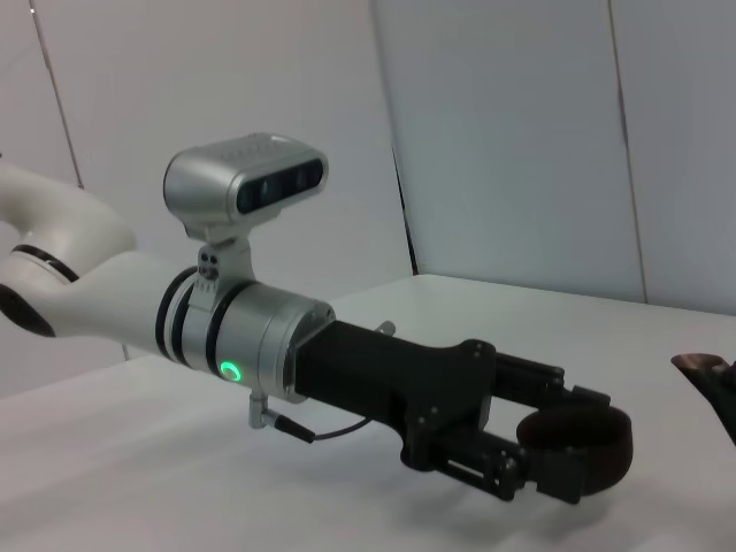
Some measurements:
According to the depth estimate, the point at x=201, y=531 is 42.9 centimetres from the camera.
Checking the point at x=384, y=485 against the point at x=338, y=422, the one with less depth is the point at x=384, y=485.
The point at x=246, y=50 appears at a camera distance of 84.3 centimetres.
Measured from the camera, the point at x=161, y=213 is 82.2 centimetres away.
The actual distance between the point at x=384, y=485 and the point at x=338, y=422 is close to 11.1 centimetres.
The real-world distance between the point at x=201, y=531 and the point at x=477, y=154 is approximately 54.4 centimetres.
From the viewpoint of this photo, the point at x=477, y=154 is 82.2 centimetres away.
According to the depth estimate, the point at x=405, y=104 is 90.7 centimetres from the camera.
